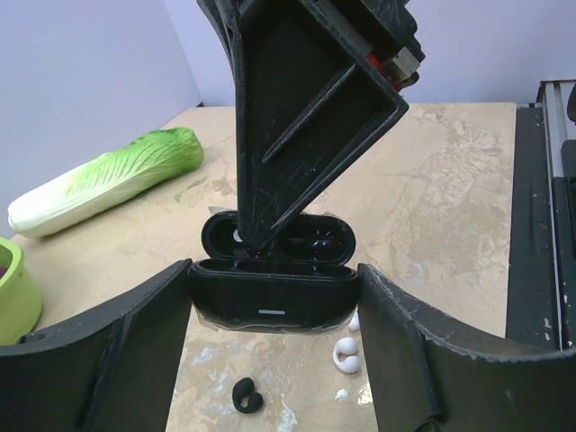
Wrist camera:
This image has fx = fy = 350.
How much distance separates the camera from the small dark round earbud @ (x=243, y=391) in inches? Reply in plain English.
It's 11.0 inches away.
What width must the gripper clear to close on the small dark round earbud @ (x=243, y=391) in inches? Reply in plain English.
About 0.7 inches across.
